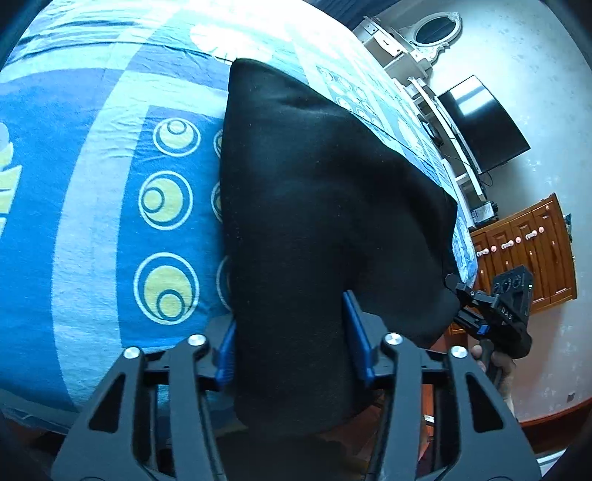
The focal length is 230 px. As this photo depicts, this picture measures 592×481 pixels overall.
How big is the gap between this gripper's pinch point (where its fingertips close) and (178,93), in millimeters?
175

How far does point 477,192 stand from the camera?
1128 millimetres

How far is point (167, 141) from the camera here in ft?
0.394

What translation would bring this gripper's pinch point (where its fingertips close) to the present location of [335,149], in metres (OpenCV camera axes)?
(0.027, -0.095, 0.013)

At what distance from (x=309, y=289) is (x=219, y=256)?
5.3 cm

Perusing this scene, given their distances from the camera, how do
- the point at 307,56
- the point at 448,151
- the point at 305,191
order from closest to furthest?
the point at 305,191 < the point at 307,56 < the point at 448,151

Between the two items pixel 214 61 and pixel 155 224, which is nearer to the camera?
pixel 155 224

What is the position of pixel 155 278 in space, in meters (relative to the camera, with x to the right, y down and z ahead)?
(-0.069, 0.019, 0.095)

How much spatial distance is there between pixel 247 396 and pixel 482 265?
1.563 m

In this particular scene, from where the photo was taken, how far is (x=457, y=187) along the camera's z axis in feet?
3.940

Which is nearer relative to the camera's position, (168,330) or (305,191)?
(168,330)

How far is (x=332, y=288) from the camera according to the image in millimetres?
111

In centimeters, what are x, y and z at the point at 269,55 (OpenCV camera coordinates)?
(-3.6, -25.3, 23.6)

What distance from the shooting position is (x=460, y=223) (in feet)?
1.707

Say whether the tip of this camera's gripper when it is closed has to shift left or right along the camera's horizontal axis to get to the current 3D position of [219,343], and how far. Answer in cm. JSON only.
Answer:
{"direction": "left", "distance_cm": 2.9}

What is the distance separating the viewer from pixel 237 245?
10.5cm

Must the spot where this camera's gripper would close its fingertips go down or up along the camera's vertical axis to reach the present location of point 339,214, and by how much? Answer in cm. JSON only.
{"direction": "up", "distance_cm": 4.9}

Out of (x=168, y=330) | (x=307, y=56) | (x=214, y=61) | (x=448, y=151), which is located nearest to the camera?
(x=168, y=330)

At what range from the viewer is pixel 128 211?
0.314 feet

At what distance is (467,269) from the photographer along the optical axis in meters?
0.446

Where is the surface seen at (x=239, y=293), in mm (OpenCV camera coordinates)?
(-26, 25, 100)

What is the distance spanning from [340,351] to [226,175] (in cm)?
11.0

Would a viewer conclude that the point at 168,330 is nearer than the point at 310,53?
Yes

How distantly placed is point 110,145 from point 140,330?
10.8 cm

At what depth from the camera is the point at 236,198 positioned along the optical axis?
0.112 metres

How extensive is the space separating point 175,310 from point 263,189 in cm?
7.5

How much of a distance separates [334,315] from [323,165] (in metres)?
0.087
